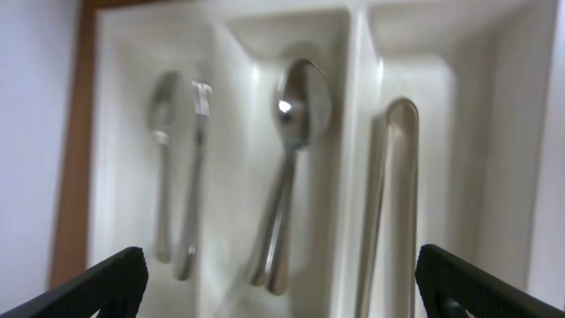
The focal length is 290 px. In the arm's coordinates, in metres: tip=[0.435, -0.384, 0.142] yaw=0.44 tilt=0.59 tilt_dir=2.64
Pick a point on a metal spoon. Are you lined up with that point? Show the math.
Metal spoon: at (160, 110)
Where the gripper would land: (338, 212)
Offset right in the image ≈ -0.176 m
Offset up in the image ≈ 0.083 m
Image right, in the arm's axes = (cos(yaw), sin(yaw)) = (cos(0.44), sin(0.44)) = (0.905, 0.426)
Image up, in the arm's axes = (-sin(yaw), cos(yaw)) = (-0.426, 0.905)
Move = offset right × image right + offset up × image up = -0.176 × (0.905, 0.426) + 0.083 × (-0.426, 0.905) = (-0.195, 0.000) m
New position = tip + move = (0.435, -0.384) + (-0.195, 0.000) = (0.240, -0.384) m
Distance to move = √((-0.195)² + 0.000²) = 0.195 m
Lined up (within 0.02 m)? 0.195 ≥ 0.02, so no
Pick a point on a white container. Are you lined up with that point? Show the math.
White container: at (454, 54)
Where the gripper would land: (338, 212)
Offset right in the image ≈ 0.073 m
Offset up in the image ≈ 0.109 m
Image right, in the arm's axes = (cos(yaw), sin(yaw)) = (cos(0.44), sin(0.44)) = (0.905, 0.426)
Image up, in the arm's axes = (-sin(yaw), cos(yaw)) = (-0.426, 0.905)
Move = offset right × image right + offset up × image up = 0.073 × (0.905, 0.426) + 0.109 × (-0.426, 0.905) = (0.020, 0.130) m
New position = tip + move = (0.435, -0.384) + (0.020, 0.130) = (0.455, -0.254) m
Distance to move = √(0.020² + 0.130²) = 0.132 m
Lined up (within 0.02 m)? 0.132 ≥ 0.02, so no
